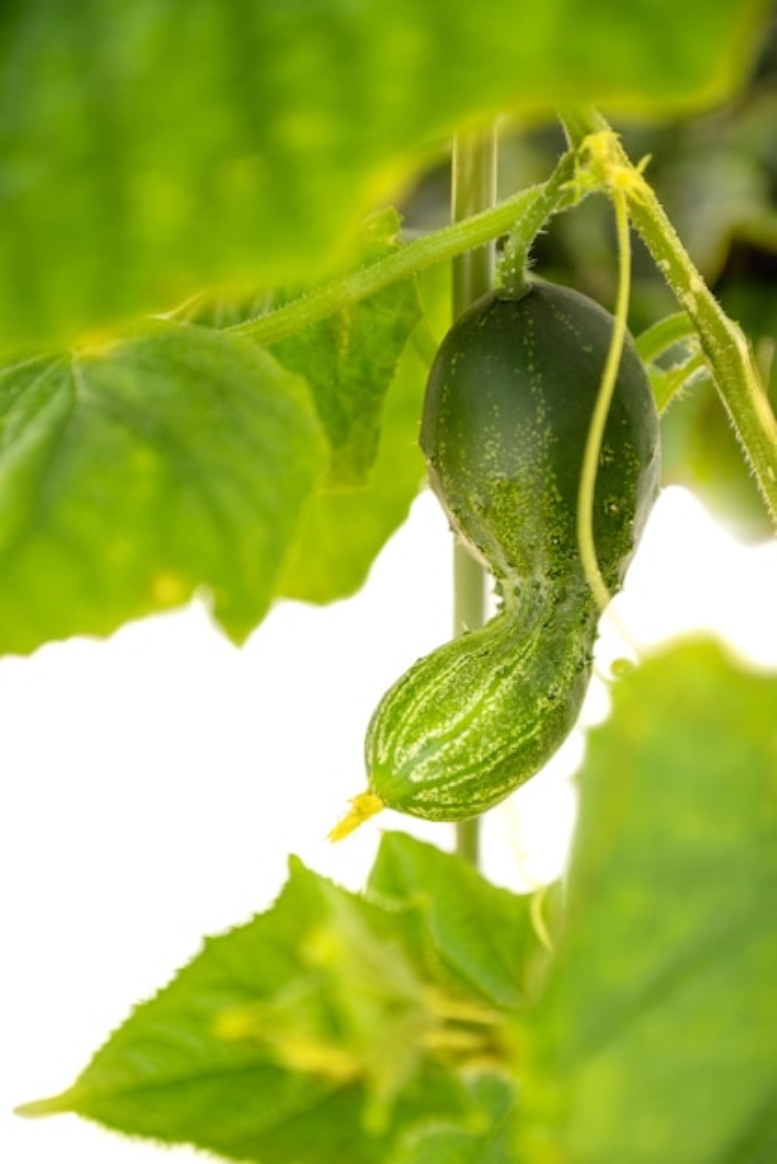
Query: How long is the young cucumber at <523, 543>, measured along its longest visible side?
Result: 3.9 inches.
